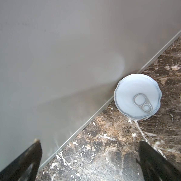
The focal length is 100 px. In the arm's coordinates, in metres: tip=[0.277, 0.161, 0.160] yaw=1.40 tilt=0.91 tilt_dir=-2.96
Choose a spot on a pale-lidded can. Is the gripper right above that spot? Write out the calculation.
Pale-lidded can: pixel (138, 97)
Where the gripper would land: (117, 137)
Offset right in the image: about 0.052 m
Offset up in the image: about 0.064 m
Image right, in the arm's axes = (cos(yaw), sin(yaw)) = (cos(1.40), sin(1.40)) = (0.170, 0.985)
Image up, in the arm's axes = (-sin(yaw), cos(yaw)) = (-0.985, 0.170)
Move = offset right * image right + offset up * image up = 0.052 * (0.170, 0.985) + 0.064 * (-0.985, 0.170) = (-0.054, 0.062) m
Goal = tip + move = (0.277, 0.161) + (-0.054, 0.062) = (0.223, 0.223) m
Length of the move = sqrt((-0.054)^2 + 0.062^2) = 0.082 m
Lined up (within 0.02 m)? 0.082 >= 0.02, so no
